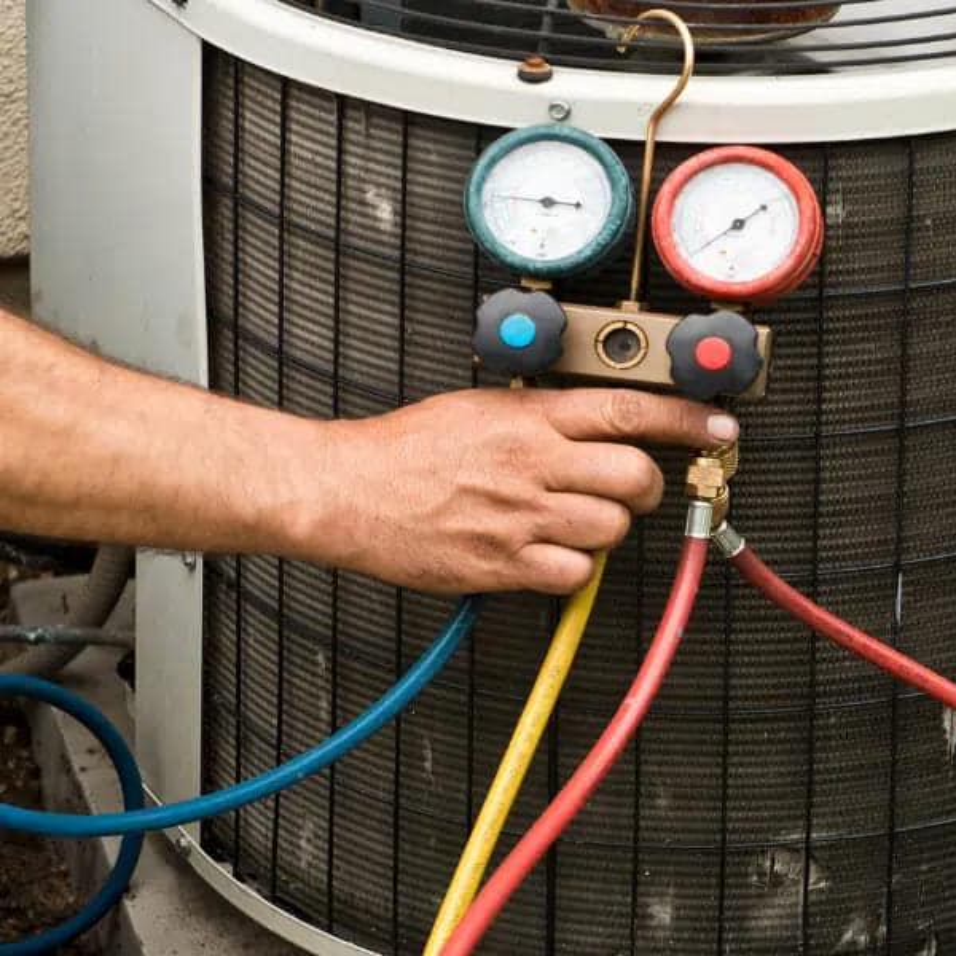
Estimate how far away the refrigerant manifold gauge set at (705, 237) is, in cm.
176.8
